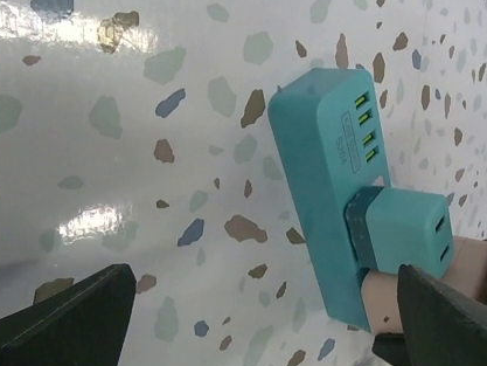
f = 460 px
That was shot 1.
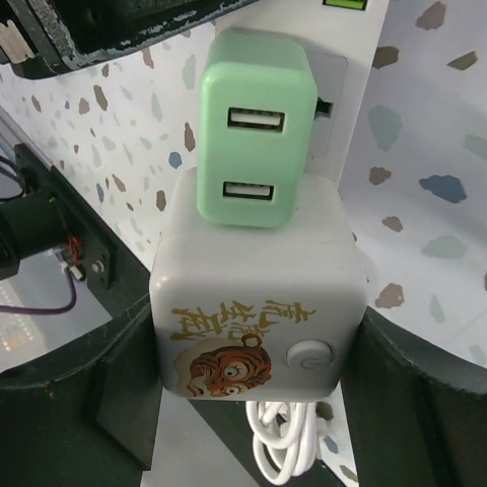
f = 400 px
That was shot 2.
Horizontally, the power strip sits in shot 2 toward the right.
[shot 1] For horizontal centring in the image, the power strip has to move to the left.
